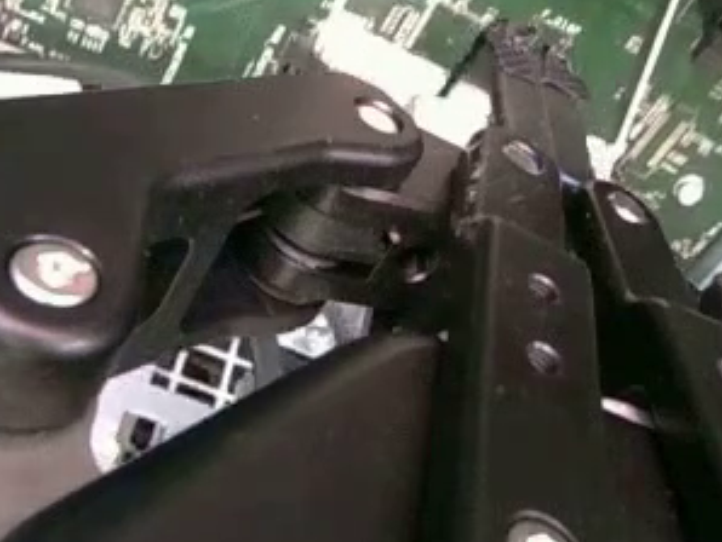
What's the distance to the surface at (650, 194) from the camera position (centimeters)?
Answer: 23.7
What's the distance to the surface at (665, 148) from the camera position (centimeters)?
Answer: 22.8
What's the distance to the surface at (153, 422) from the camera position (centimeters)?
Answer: 18.7
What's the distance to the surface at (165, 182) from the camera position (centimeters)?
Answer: 8.7
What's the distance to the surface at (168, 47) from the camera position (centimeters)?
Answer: 22.1
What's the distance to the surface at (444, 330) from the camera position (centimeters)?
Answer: 9.0
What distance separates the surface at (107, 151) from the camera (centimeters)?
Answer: 8.6
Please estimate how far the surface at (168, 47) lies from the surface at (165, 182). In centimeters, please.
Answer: 14.3
